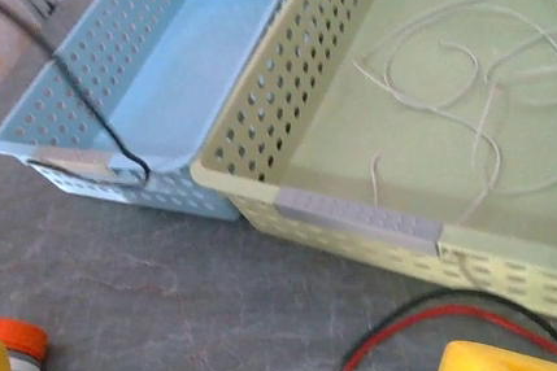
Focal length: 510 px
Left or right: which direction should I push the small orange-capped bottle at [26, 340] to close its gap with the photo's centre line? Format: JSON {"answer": "right"}
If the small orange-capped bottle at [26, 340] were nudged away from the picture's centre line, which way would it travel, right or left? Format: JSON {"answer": "left"}
